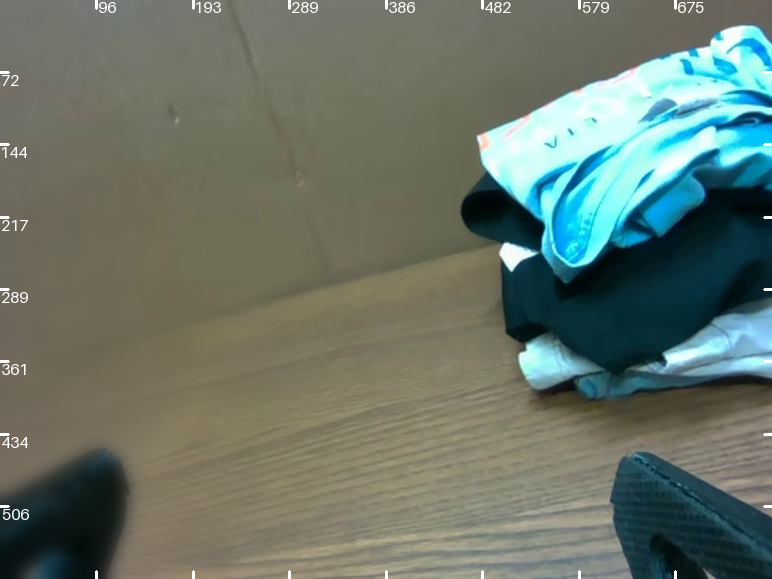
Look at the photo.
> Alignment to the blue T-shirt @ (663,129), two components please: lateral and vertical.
right 173mm, up 29mm
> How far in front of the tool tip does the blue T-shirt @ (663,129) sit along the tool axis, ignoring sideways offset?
248mm
